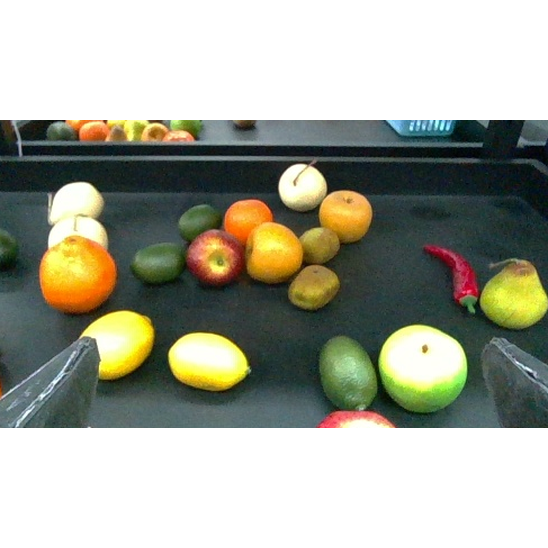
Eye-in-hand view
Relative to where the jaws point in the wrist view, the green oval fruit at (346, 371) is 26 centimeters down.
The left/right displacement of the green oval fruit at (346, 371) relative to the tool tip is 9 centimeters right.
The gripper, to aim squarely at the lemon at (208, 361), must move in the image down.
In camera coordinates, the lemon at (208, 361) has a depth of 47 centimeters.
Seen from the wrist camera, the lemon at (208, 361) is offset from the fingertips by 5 centimeters left.
